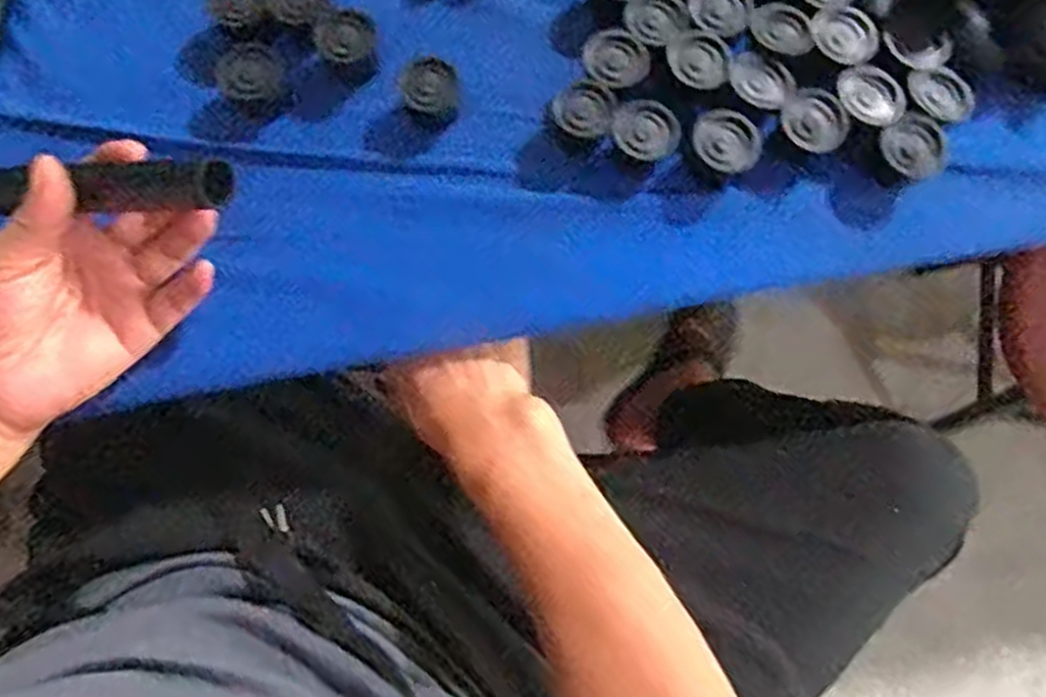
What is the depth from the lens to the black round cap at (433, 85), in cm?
47.4
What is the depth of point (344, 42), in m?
0.464
